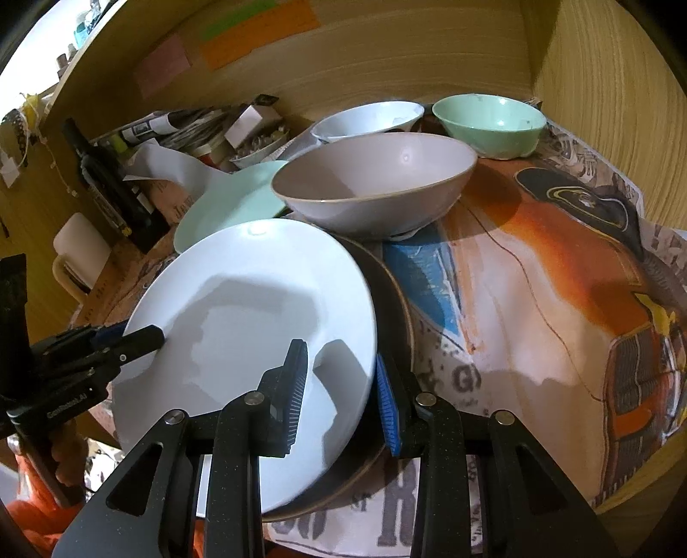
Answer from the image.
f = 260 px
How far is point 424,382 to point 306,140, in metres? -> Somewhere around 0.361 m.
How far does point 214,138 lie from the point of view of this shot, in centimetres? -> 34.4 cm from the camera.
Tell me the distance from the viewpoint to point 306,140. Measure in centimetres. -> The depth is 35.1 cm.
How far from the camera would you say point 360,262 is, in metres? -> Around 0.164 m.
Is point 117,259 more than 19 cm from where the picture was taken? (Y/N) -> Y
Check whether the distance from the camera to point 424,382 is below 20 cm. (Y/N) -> Y
